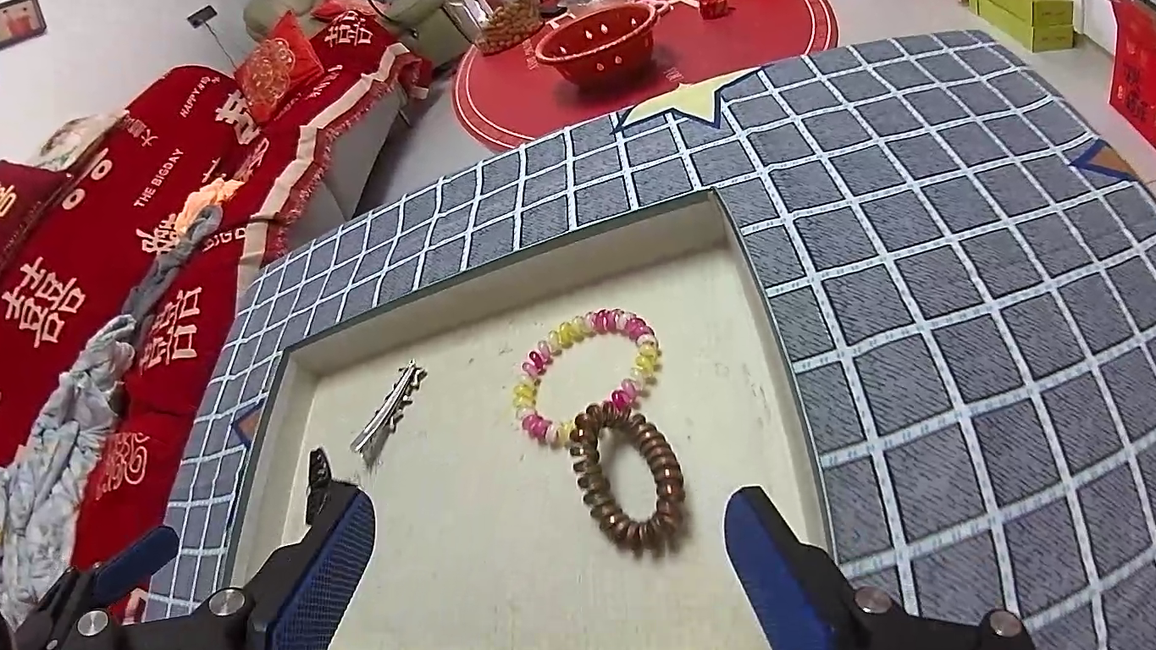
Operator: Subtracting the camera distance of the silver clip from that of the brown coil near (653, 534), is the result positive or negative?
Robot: negative
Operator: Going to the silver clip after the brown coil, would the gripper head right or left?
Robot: left
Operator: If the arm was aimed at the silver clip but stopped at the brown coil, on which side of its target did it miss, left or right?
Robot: right
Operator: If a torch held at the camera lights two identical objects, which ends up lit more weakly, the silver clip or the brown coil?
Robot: the silver clip
